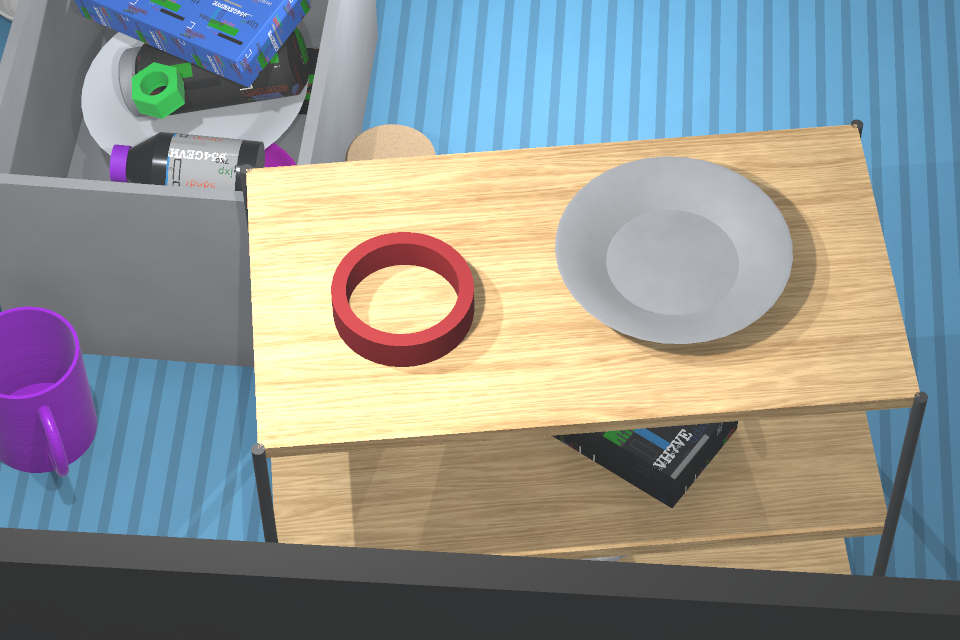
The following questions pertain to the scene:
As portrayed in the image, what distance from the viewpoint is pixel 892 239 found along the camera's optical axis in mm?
2140

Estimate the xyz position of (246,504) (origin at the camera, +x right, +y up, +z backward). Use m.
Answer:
(-0.187, -0.147, -1.986)

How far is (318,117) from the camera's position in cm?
193.7

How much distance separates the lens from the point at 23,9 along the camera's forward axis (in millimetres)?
2007

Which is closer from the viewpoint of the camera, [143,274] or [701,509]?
[701,509]

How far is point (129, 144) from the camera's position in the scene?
2092mm

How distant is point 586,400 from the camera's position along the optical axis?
1.64 metres

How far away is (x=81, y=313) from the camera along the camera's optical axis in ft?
6.66

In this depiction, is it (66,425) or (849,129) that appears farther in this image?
(66,425)

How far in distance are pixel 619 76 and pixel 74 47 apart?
19.21 inches

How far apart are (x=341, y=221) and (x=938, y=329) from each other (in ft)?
1.97

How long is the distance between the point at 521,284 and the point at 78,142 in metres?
0.66

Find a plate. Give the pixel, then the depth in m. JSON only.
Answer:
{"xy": [673, 250], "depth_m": 1.706}

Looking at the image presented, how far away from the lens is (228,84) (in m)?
2.05

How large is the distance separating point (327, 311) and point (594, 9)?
712 mm

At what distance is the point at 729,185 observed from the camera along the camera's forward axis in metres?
1.72

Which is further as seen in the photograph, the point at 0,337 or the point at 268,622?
the point at 0,337

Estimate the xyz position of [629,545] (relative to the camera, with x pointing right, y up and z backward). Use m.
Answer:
(0.106, -0.160, -1.759)
